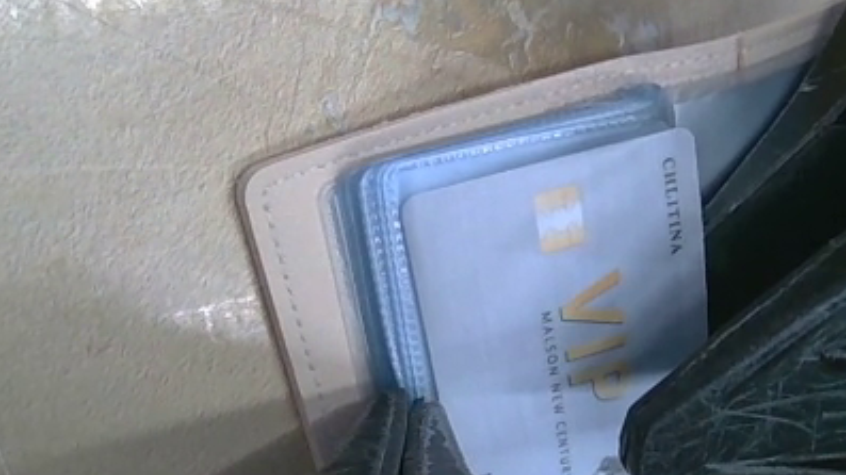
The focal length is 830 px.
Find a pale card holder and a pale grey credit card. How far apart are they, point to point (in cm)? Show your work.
Pale card holder: pixel (725, 86), depth ≈ 16.2 cm
Pale grey credit card: pixel (559, 267), depth ≈ 14.8 cm
Gap in the image plane ≈ 4.9 cm
Depth gap = 16.2 - 14.8 = 1.4 cm
Total distance = √(gap in the image plane² + depth gap²) = √(4.9² + 1.4²) = 5.1 cm
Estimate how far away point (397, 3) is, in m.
0.143
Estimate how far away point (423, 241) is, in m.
0.139
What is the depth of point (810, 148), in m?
0.151
